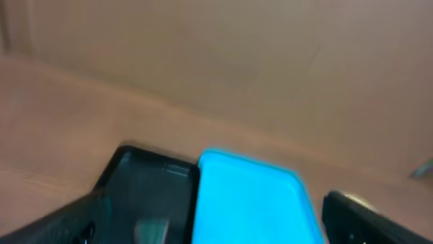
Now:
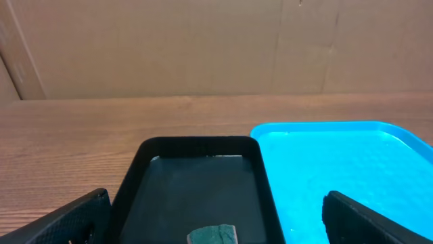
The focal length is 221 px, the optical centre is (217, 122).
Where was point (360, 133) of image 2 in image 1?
[274, 180]
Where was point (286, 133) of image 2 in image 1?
[225, 164]
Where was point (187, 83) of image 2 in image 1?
[167, 93]
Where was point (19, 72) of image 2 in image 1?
[15, 30]
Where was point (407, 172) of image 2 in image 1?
[285, 216]
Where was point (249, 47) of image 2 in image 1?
[224, 85]
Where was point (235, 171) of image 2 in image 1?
[179, 186]
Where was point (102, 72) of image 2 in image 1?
[96, 59]
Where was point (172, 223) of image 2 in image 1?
[126, 213]
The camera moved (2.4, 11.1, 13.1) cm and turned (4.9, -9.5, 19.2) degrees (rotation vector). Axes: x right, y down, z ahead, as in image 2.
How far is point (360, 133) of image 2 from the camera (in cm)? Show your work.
Match in image 1: (274, 180)
Lens distortion: small
With the camera's turn undone = (274, 180) rotated by (-4.9, 9.5, -19.2) degrees = (338, 174)
Parallax in y = 174 - 133 = 41 px
Pixels from centre = 174 - 122 = 52 px
Depth = (focal length * move down - pixels from centre * move ahead) / parallax = (221 * 11.1 - 52 * 13.1) / 41 = (2453.1 - 681.2) / 41 = 1771.9 / 41 = 43.2 cm
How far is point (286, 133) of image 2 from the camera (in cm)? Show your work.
Match in image 1: (225, 164)
Lens distortion: small
With the camera's turn undone = (225, 164) rotated by (-4.9, 9.5, -19.2) degrees = (279, 173)
Parallax in y = 173 - 133 = 40 px
Pixels from centre = 173 - 122 = 51 px
Depth = (focal length * move down - pixels from centre * move ahead) / parallax = (221 * 11.1 - 51 * 13.1) / 40 = (2453.1 - 668.1) / 40 = 1785 / 40 = 44.6 cm
